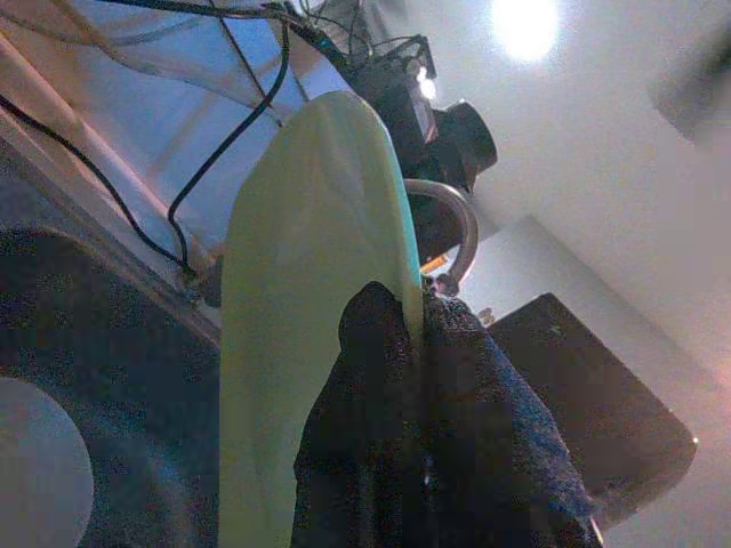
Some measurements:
Operator: Measured from the camera, is point [59, 131] farther than point [320, 428]? (Y/N)
Robot: Y.
Operator: Compared to point [270, 267], how much farther from the lens is point [69, 129]?
Robot: 9.0 inches.
Operator: Please report the distance between the lens and point [524, 417].
Robot: 2.4 inches.
Operator: What depth would a depth sensor at the camera report for point [26, 128]?
Robot: 15.7 inches.
Operator: How far back from the lens is point [535, 300]?
Robot: 28.9 inches.
